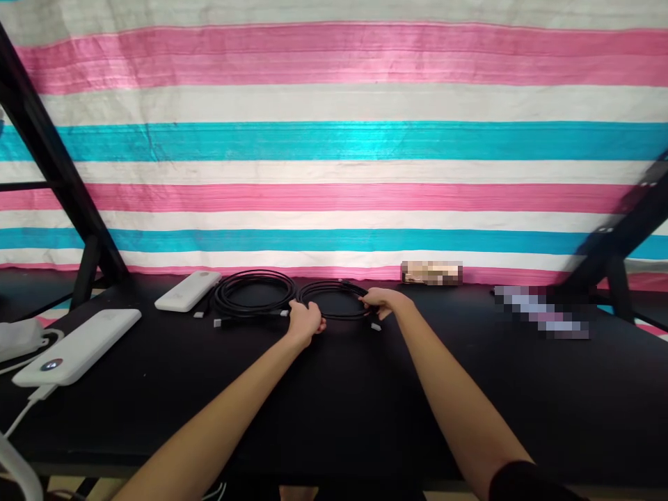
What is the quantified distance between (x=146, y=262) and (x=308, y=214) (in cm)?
42.9

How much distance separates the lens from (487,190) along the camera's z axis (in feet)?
1.601

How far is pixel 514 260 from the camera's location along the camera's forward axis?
60.0 centimetres

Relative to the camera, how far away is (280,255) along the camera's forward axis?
536mm

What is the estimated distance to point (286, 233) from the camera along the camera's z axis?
482mm

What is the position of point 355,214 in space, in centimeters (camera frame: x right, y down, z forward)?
(4.4, -10.1, 47.7)

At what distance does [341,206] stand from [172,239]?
1.292 feet

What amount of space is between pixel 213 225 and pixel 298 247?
0.652 feet

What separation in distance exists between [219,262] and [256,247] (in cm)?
12.2

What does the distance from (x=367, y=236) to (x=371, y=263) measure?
0.096m

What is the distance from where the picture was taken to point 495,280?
62.1 cm

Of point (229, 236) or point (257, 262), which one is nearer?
point (229, 236)

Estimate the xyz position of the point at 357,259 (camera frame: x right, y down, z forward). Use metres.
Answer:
(0.055, 0.029, 0.550)

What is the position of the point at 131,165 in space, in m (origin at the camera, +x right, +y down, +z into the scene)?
(-0.384, -0.215, 0.362)

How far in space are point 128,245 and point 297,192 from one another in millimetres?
437

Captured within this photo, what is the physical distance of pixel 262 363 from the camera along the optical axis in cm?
25.4

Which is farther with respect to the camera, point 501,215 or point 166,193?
point 501,215

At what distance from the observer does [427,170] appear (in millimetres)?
437

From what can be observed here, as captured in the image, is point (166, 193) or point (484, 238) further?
point (484, 238)

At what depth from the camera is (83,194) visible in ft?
1.173

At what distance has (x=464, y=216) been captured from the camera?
51.3 centimetres
